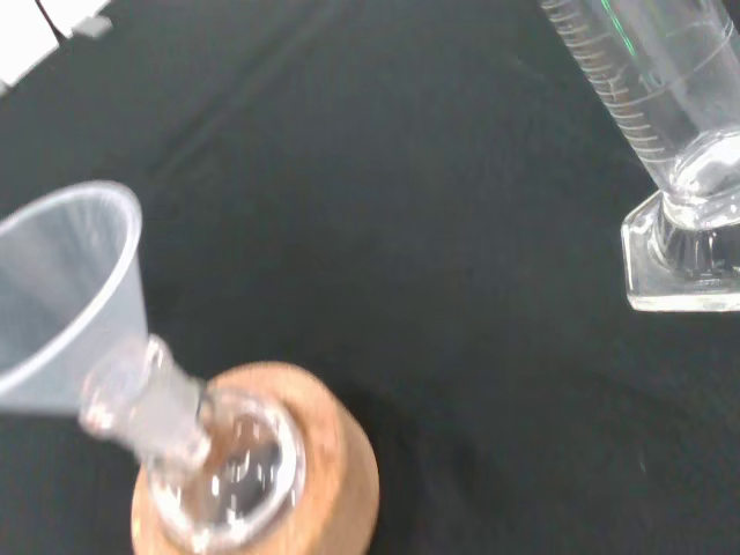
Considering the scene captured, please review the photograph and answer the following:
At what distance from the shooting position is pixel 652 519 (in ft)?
0.681

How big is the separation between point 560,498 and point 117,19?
1.711 ft

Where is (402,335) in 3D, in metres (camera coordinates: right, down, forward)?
(0.012, 0.023, 0.281)

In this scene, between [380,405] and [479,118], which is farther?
[479,118]

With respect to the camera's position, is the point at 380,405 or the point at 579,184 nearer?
the point at 380,405

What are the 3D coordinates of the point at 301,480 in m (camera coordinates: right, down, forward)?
(-0.022, 0.062, 0.218)

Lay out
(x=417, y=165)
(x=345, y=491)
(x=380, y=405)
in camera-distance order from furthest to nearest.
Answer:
(x=417, y=165) > (x=380, y=405) > (x=345, y=491)

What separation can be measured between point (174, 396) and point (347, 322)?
107 mm

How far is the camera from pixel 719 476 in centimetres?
20.8

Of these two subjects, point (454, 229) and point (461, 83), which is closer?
point (454, 229)

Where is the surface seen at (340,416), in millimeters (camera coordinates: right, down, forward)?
(-11, 46, 233)

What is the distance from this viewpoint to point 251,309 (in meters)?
0.321

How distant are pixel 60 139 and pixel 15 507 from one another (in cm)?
27.3

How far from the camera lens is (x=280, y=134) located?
39.6cm

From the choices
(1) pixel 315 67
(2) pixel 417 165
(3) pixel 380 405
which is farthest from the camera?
(1) pixel 315 67

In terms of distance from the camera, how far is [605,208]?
11.12 inches

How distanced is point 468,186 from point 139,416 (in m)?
0.183

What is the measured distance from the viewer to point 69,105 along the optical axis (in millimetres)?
511

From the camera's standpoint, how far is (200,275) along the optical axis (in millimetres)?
348

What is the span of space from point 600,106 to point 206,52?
28.3 centimetres

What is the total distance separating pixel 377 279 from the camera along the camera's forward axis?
0.998ft

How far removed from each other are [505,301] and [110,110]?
13.22 inches

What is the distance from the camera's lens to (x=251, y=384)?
0.250 m
